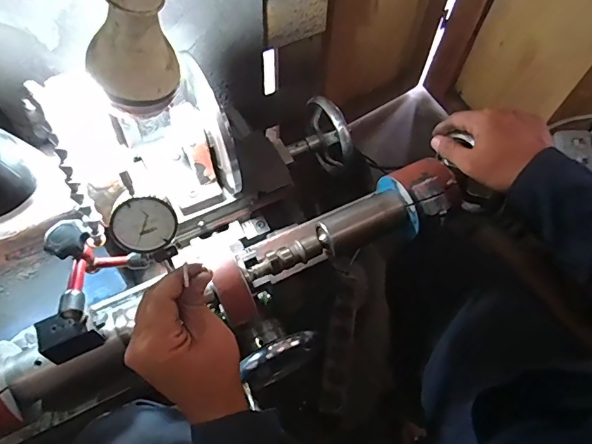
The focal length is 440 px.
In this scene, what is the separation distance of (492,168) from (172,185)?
0.392 m

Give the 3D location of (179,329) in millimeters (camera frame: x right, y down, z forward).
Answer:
(-93, 86, 352)

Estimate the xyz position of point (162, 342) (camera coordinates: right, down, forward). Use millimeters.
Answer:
(-104, 93, 343)

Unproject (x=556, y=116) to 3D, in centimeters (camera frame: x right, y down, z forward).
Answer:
(67.2, -27.2, 114.3)

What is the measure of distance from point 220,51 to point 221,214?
33.1 cm

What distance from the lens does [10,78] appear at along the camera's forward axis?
64.6cm

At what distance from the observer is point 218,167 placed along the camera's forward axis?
0.585 metres

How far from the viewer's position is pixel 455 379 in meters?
0.564

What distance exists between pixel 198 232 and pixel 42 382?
0.923 feet

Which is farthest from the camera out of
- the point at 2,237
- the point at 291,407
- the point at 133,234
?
the point at 291,407

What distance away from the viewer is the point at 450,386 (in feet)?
1.853

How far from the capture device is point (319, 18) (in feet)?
2.812

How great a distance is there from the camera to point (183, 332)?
0.354m

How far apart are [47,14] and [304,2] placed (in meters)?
0.432

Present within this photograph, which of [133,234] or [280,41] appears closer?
[133,234]

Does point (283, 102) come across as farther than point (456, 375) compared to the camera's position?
Yes

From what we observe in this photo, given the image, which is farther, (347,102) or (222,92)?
(347,102)

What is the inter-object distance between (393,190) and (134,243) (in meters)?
0.287

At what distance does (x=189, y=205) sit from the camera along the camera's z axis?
0.606m

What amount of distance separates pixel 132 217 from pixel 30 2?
0.411m

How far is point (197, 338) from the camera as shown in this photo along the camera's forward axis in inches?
14.21

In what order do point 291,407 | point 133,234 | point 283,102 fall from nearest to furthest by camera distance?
point 133,234 < point 291,407 < point 283,102

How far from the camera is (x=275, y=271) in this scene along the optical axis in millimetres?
475
